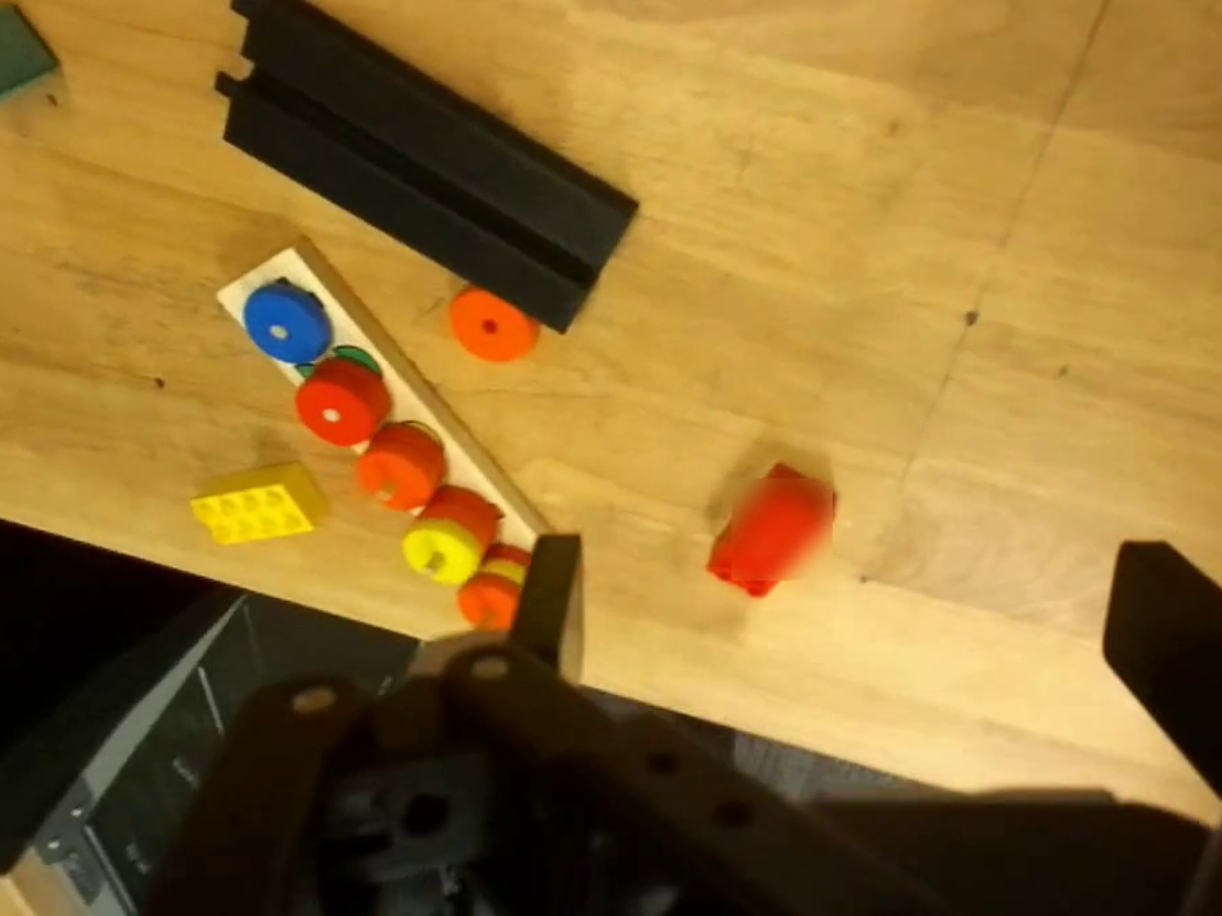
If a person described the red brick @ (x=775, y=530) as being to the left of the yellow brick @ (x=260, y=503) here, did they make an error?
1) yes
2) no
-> 1)
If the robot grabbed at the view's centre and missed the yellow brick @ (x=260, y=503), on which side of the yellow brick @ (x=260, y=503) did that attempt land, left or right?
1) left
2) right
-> 2)
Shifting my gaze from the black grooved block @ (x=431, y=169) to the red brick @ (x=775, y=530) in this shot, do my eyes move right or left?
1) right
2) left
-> 1)
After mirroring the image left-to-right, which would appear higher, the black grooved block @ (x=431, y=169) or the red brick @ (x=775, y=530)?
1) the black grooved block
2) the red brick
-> 1)
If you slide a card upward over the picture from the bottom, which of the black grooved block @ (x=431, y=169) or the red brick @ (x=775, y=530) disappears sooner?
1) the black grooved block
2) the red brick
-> 2)
